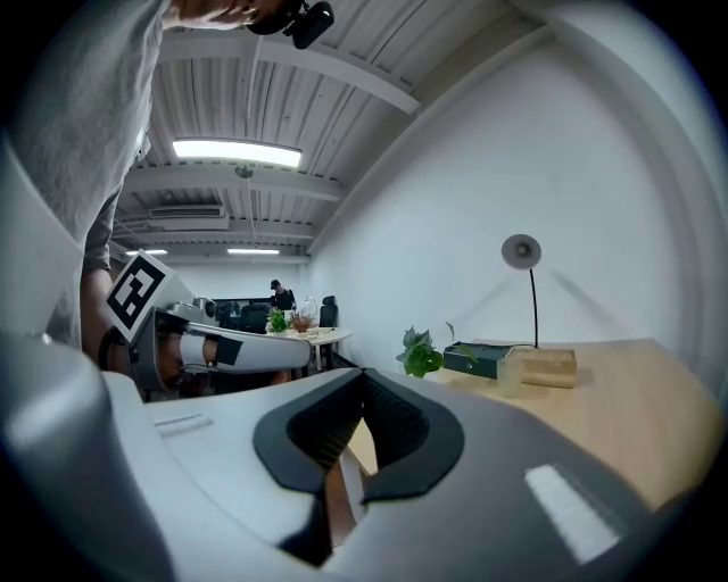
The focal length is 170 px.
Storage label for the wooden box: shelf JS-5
Quick sanity check: the point at 298,176 more than 1.3 m out from the camera?
Answer: Yes.
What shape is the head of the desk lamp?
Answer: The lamp's head is round.
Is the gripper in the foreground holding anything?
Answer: No, nothing can be seen held between its black fingertips.
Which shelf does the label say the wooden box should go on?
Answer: Shelf JS-5
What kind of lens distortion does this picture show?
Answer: Strong fisheye curvature with dark corners
Which is the far one, the point at 299,184 or the potted plant seen at 423,355?
Answer: That's the point at 299,184.
